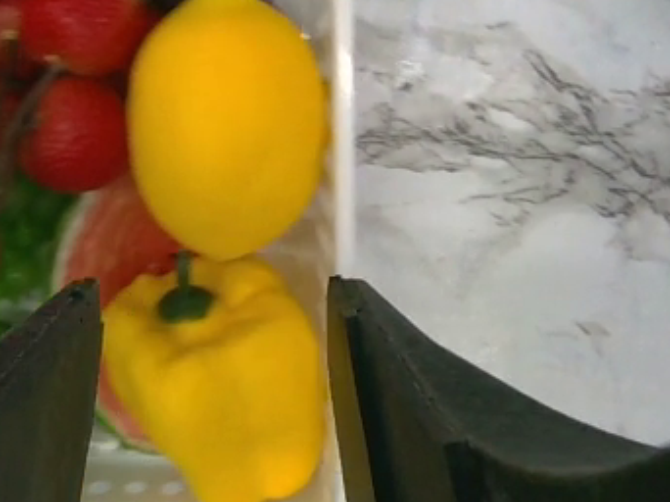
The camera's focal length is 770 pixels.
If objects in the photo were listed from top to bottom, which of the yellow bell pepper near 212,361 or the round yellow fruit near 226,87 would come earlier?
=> the round yellow fruit
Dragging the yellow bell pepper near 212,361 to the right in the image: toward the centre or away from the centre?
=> toward the centre
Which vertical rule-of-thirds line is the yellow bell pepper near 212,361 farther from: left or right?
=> right
